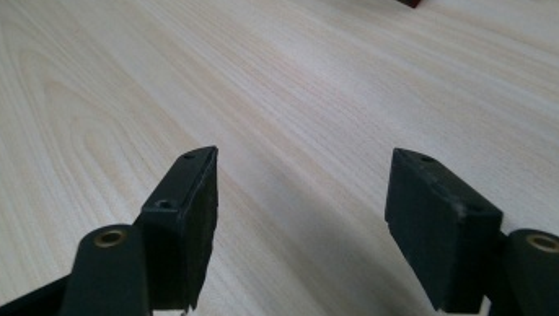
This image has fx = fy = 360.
(1) Distance from camera: which is greater, the spot at pixel [23, 310] or the spot at pixel [450, 90]?
Solution: The spot at pixel [450, 90].
(2) Distance from camera: which is greater, the spot at pixel [0, 77] or the spot at pixel [514, 64]?
Solution: The spot at pixel [0, 77].
(3) Distance from camera: which is greater, the spot at pixel [225, 251] or the spot at pixel [147, 147]?
Solution: The spot at pixel [147, 147].
(4) How far does the camera sit from the spot at pixel [82, 219], in cm?
Solution: Roughly 15.3 centimetres.
(5) I'm wondering how far the spot at pixel [82, 219] is from the spot at pixel [225, 251]. [cm]
Solution: Roughly 7.0 centimetres.
(6) Let me check the distance from the spot at pixel [514, 64] to the spot at pixel [450, 90]. [cm]
Solution: Roughly 2.6 centimetres.
(7) Next, the distance between the spot at pixel [0, 77] and the spot at pixel [23, 310]. [cm]
Solution: Roughly 20.8 centimetres.
